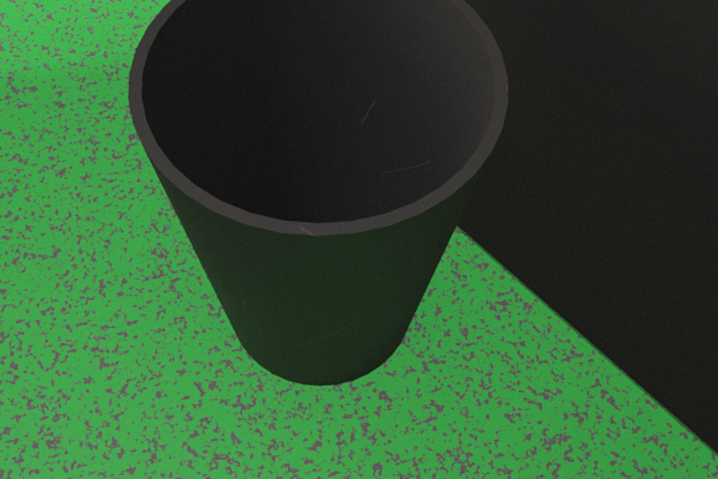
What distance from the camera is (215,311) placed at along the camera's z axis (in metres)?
0.295

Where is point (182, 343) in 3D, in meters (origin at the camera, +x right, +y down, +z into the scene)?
(-0.057, 0.034, 0.289)

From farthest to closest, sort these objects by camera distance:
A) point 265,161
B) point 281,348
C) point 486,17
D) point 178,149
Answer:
point 486,17 → point 265,161 → point 281,348 → point 178,149

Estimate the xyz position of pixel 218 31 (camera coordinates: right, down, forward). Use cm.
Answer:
(-3.6, -5.4, 23.1)

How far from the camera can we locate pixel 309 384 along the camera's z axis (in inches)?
11.07

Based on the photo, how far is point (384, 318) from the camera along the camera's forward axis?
0.239 m

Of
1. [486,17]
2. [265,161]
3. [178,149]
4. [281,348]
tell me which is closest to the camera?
[178,149]

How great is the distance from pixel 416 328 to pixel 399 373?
1.7 centimetres

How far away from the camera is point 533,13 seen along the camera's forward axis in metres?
0.381

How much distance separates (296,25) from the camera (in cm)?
24.2

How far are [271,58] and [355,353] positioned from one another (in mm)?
87

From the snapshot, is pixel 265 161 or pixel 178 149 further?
pixel 265 161

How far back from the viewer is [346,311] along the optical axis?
0.223m

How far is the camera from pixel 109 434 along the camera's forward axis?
272 mm

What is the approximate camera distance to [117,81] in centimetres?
34.6

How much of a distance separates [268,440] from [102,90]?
156 mm

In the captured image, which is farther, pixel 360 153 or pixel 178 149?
pixel 360 153

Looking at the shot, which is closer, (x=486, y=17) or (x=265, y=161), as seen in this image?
(x=265, y=161)

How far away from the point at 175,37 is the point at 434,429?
0.141 metres

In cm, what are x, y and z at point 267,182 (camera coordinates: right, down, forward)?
(-2.9, -1.8, 28.3)

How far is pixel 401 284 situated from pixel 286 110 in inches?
2.89

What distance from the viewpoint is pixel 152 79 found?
0.687 ft

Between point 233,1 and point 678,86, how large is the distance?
0.194 m
